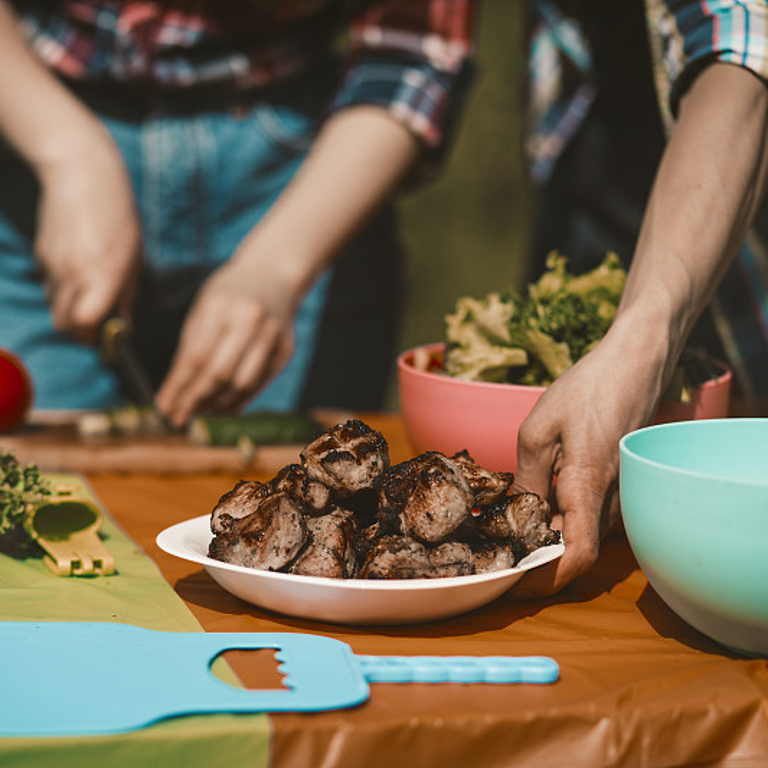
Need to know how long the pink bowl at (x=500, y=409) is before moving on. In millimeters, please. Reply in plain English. Along its longest axis, the pink bowl at (x=500, y=409) measures 226 mm.
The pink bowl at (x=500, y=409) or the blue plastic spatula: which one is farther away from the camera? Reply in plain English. Ranking the pink bowl at (x=500, y=409) and the blue plastic spatula by depth, the farther comes out as the pink bowl.
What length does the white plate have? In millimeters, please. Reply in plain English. The longest measurement of the white plate is around 224 mm.
